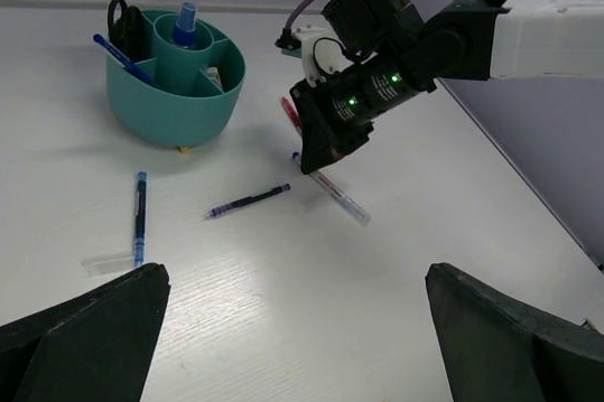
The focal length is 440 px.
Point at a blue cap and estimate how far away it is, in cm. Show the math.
Pixel: (184, 29)
Endpoints: (183, 3), (183, 46)
Size in the image = 46 - 3 = 43 px
True size ~ 4.0 cm
Distance from the camera = focal length * true size / size in the image = 440 * 4.0 / 43 = 40.9 cm
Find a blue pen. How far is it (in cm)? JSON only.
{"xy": [129, 65], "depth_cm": 42.5}
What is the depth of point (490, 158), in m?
0.782
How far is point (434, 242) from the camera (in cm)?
60.4
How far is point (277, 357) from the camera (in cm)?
42.6
